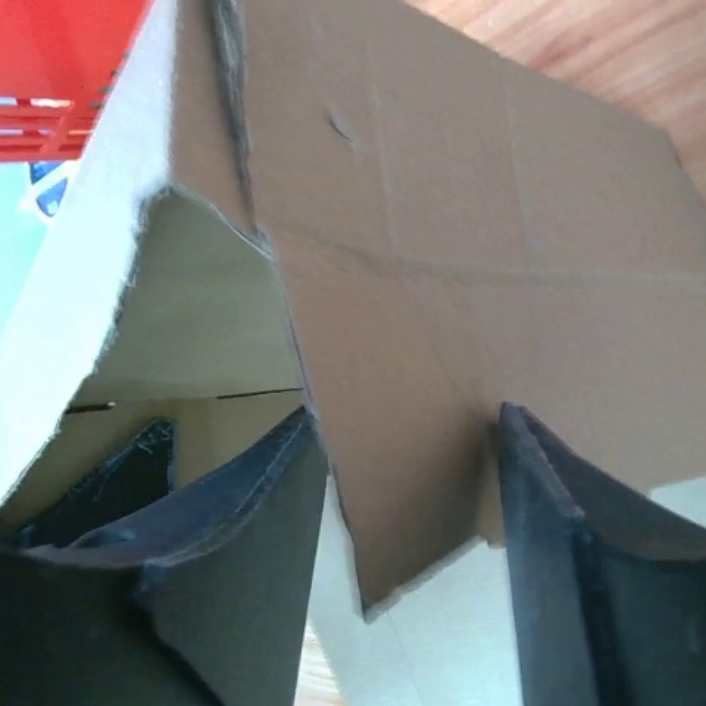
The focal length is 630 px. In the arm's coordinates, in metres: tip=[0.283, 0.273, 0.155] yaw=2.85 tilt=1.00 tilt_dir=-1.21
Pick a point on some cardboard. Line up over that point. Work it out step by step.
Cardboard: pixel (375, 227)
Where the gripper would land: (643, 356)
Gap right in the image ≈ 0.002 m
Gap up in the image ≈ 0.045 m
Image right, in the arm's axes = (cos(yaw), sin(yaw)) = (cos(2.85), sin(2.85)) = (-0.958, 0.287)
Image up, in the arm's axes = (-sin(yaw), cos(yaw)) = (-0.287, -0.958)
Move = gap right × image right + gap up × image up = 0.002 × (-0.958, 0.287) + 0.045 × (-0.287, -0.958) = (-0.015, -0.043) m
New position = tip + move = (0.283, 0.273) + (-0.015, -0.043) = (0.268, 0.230) m
Distance to move = √((-0.015)² + (-0.043)²) = 0.046 m
Lined up already (within 0.02 m)? 0.046 ≥ 0.02, so no
